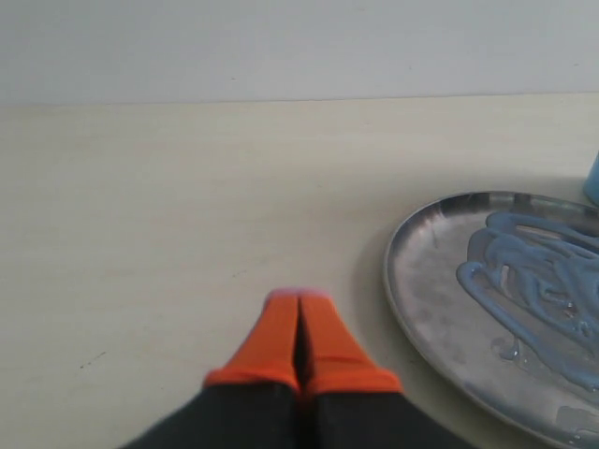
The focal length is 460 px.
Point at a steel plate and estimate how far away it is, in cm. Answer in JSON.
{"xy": [460, 334], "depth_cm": 31.8}
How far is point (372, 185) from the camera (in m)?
0.48
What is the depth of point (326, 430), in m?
0.07
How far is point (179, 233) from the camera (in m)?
0.41
